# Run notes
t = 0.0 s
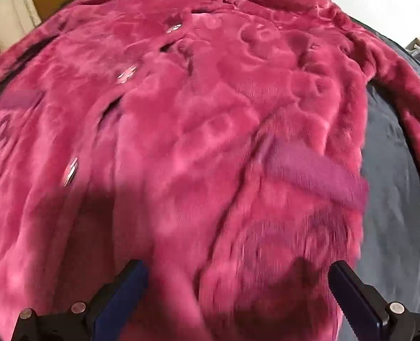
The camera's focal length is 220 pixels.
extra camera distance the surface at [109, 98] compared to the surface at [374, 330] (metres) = 0.113
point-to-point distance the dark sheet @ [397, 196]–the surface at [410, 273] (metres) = 0.076
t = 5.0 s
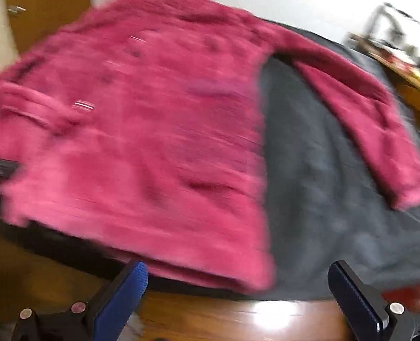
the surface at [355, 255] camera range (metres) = 0.166
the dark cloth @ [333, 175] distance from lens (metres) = 0.217
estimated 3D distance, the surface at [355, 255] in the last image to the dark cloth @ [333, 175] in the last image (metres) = 0.093
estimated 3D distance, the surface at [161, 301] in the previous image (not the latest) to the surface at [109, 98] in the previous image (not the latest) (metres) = 0.152
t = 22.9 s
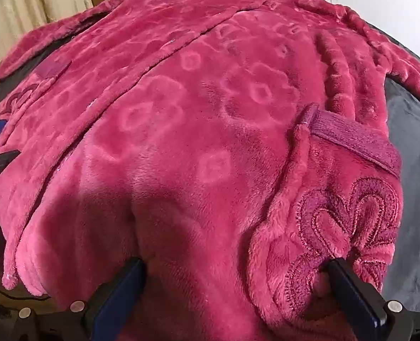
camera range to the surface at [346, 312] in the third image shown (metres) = 0.069
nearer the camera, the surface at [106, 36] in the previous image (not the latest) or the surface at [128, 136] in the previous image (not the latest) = surface at [128, 136] in the previous image (not the latest)
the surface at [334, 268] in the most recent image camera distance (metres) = 0.085
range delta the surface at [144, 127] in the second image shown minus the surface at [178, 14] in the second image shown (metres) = -0.207
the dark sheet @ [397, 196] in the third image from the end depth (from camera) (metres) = 0.150
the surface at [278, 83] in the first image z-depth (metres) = 0.163
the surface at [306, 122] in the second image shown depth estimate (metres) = 0.265
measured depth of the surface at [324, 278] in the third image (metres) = 0.089
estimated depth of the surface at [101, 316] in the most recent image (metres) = 0.062
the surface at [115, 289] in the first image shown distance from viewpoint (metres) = 0.078
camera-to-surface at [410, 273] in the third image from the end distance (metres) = 0.118
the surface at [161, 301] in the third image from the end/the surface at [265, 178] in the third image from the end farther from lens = surface at [265, 178] in the third image from the end
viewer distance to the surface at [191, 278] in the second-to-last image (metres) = 0.147
